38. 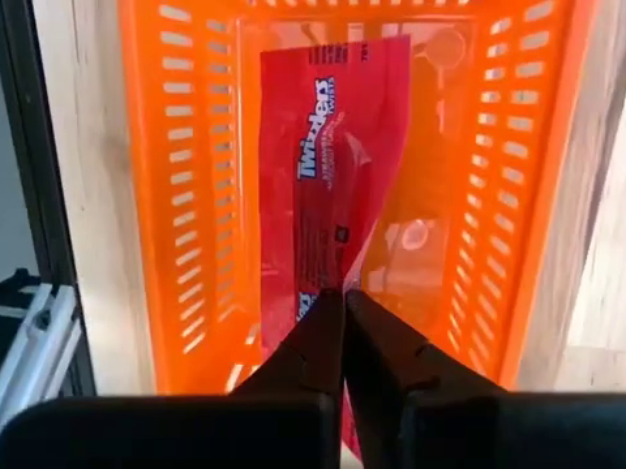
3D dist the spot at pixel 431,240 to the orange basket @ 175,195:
9.7 cm
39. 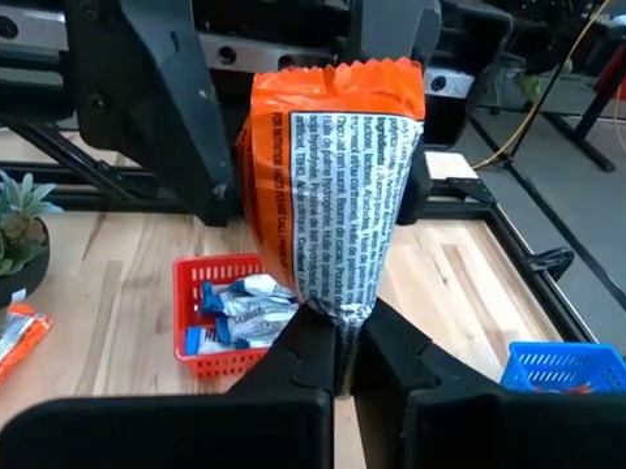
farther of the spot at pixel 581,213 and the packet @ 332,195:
the spot at pixel 581,213
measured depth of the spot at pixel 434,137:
18.0 cm
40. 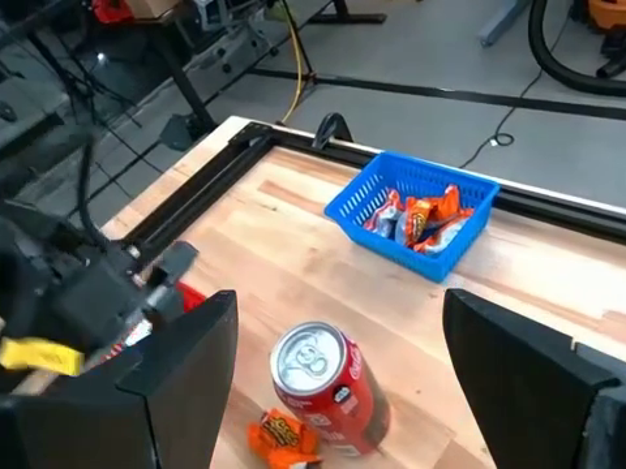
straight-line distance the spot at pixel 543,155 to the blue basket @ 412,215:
147.7 cm
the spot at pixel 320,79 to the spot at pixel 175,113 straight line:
116.0 cm
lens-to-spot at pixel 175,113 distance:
315.6 cm
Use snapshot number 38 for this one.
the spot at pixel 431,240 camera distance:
16.7 cm
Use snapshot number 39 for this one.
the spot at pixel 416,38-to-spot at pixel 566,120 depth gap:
312.8 cm
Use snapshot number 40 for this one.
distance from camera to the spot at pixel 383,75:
252.5 cm
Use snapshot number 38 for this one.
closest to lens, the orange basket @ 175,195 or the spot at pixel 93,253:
the orange basket @ 175,195
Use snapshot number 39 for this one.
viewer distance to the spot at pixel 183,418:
3.5 cm
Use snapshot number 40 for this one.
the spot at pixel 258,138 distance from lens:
72.4 cm
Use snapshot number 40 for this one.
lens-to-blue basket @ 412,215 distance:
44.6 cm
